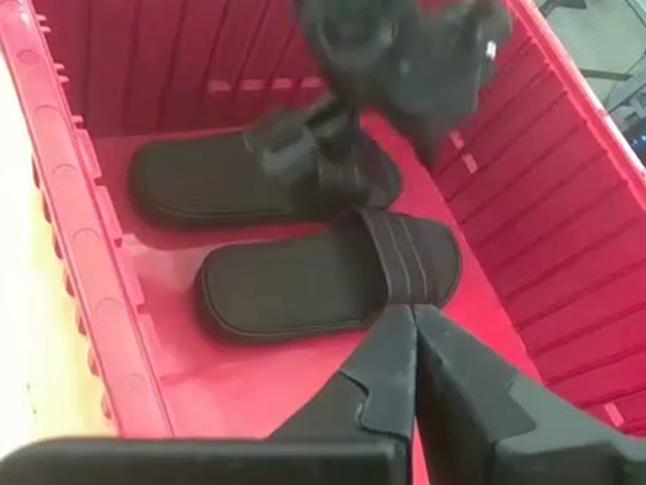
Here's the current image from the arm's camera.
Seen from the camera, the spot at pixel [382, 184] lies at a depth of 54.0 cm.
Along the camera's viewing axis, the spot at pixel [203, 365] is 42.4 cm out.
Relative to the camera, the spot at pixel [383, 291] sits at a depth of 47.0 cm.
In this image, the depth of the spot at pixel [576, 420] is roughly 6.2 cm.
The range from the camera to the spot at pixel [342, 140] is 34.7 cm.
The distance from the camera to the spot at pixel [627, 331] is 47.3 cm.
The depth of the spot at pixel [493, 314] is 58.0 cm.
